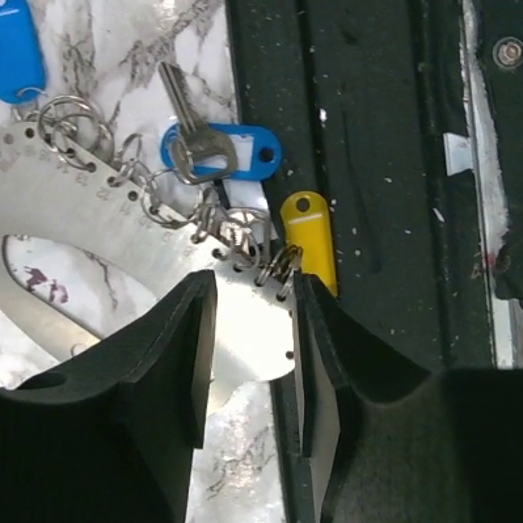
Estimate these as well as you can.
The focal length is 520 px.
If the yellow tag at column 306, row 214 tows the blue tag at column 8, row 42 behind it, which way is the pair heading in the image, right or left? Right
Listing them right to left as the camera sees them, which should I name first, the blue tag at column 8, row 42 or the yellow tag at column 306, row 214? The yellow tag
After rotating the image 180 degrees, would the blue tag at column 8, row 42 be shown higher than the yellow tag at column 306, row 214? No
